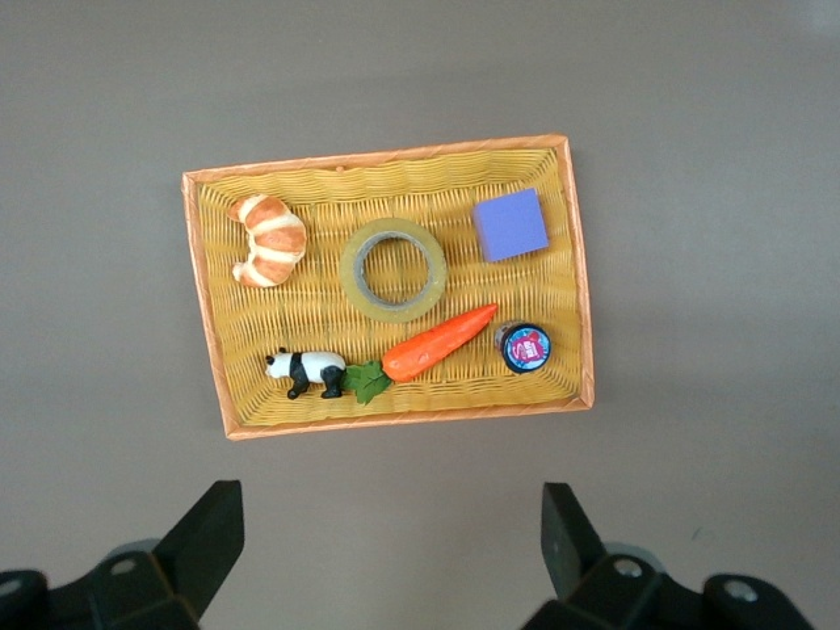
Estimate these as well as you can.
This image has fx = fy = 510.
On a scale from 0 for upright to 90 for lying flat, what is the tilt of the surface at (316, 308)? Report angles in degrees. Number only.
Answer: 89
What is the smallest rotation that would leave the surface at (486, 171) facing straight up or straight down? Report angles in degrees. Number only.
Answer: 65
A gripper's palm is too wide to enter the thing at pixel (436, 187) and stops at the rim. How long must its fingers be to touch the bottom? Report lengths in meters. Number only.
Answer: 0.062
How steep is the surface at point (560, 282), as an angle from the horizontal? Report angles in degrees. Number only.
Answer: 65
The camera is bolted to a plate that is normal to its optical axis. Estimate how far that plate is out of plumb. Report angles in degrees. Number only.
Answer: 85
